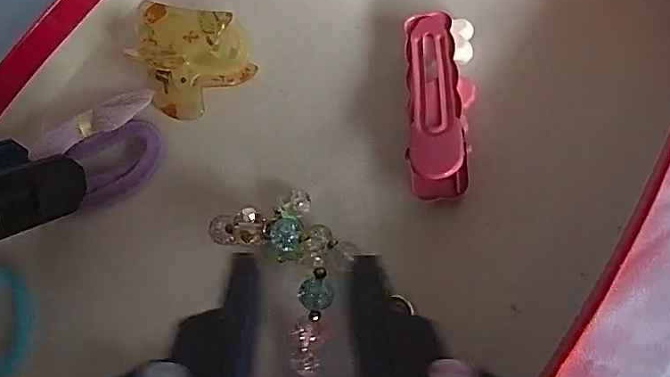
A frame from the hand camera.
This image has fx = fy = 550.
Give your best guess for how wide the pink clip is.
1.7 centimeters.

